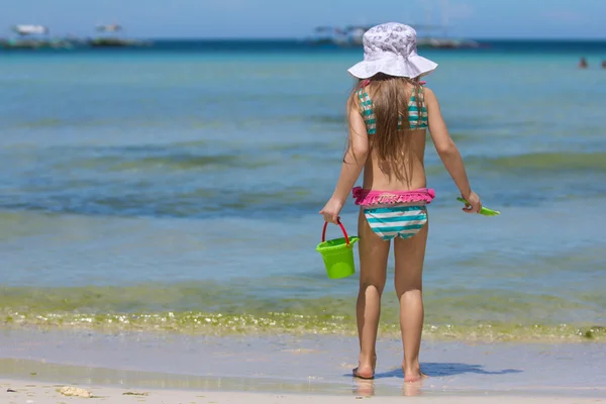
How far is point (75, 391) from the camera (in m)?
7.592
